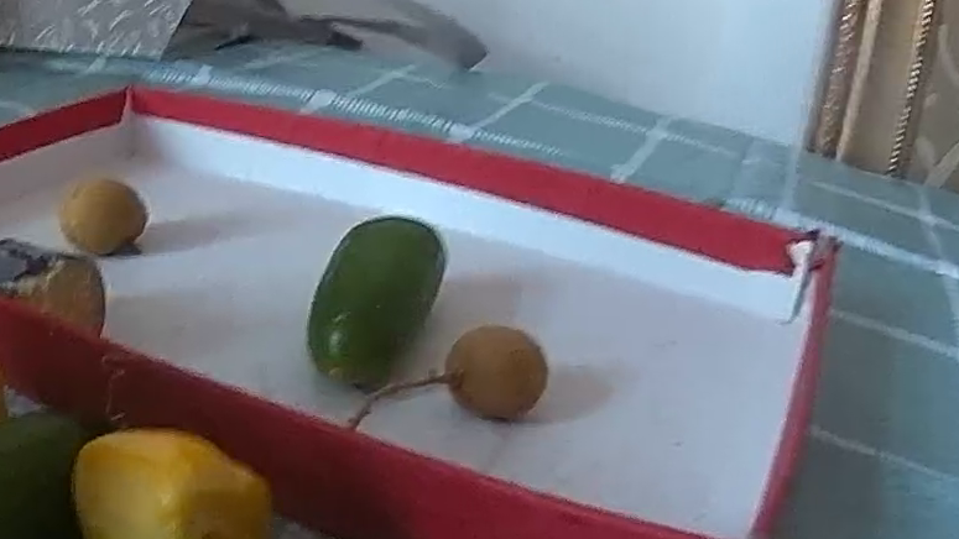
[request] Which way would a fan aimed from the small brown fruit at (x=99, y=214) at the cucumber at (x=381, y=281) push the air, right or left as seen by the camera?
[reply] right
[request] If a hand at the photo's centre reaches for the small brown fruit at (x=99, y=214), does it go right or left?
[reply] left
